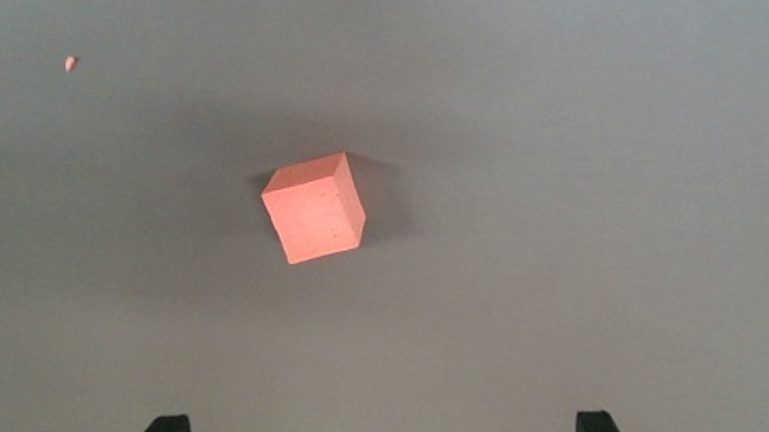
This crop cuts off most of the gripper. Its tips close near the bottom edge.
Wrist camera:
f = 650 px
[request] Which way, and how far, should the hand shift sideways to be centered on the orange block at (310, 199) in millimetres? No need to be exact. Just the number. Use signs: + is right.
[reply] -74
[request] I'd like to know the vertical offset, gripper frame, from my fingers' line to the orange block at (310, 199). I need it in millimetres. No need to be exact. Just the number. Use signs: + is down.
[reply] -12
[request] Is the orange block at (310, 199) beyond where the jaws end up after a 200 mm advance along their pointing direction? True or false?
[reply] true
